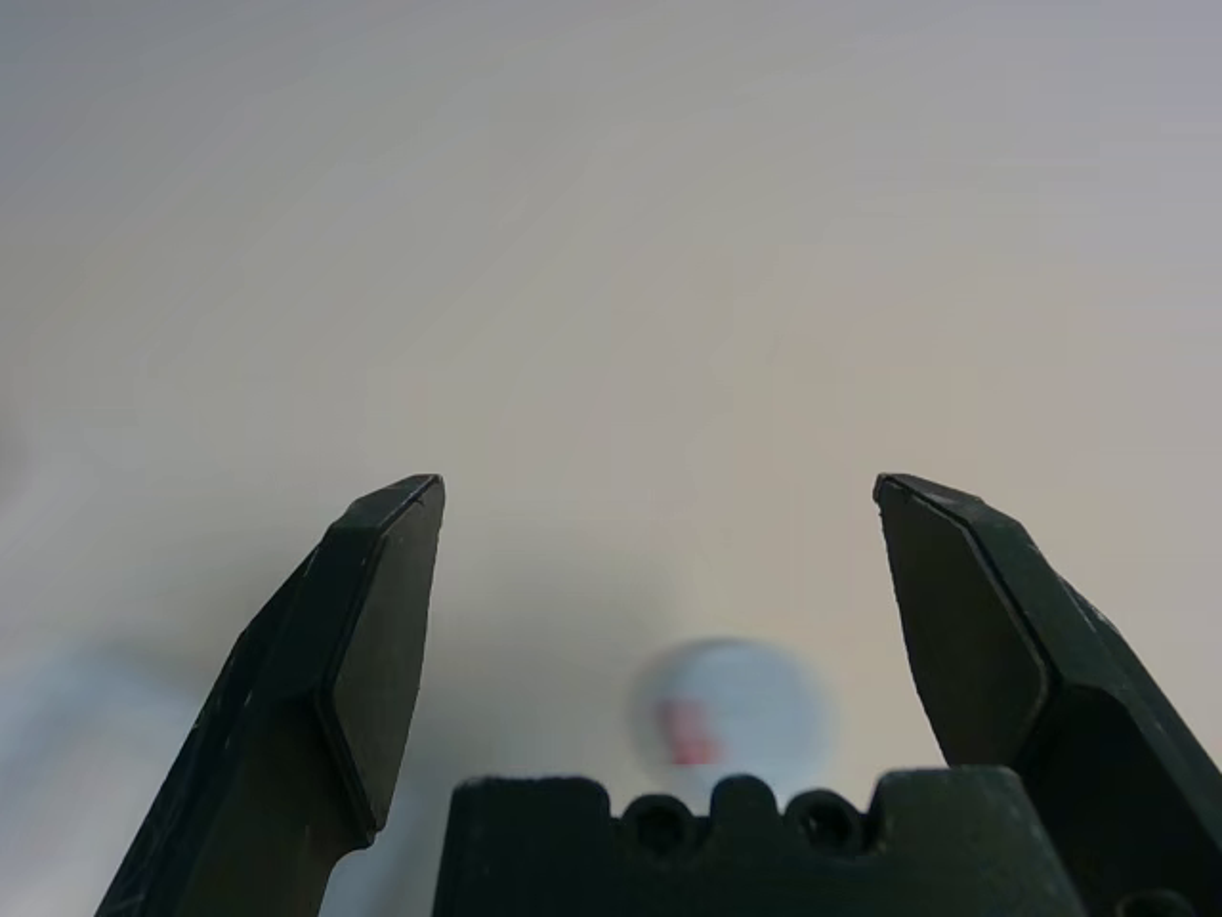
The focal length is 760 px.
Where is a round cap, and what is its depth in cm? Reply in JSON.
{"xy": [736, 707], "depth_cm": 21.1}
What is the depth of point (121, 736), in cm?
22.3
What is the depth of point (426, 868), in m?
0.194
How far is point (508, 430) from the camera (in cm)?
28.5
